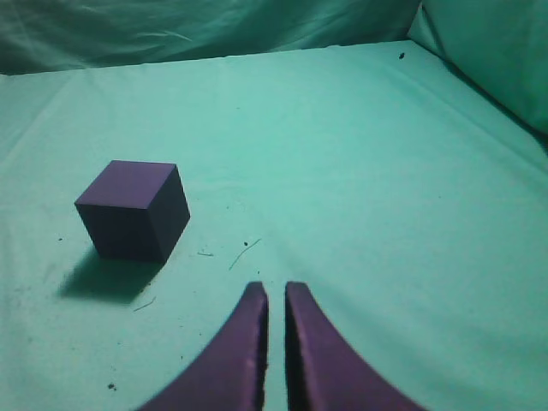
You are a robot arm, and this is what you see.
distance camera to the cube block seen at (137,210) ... 11.4 inches
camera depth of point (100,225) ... 12.1 inches
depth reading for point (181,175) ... 16.5 inches
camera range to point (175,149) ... 18.2 inches
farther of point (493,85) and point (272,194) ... point (493,85)
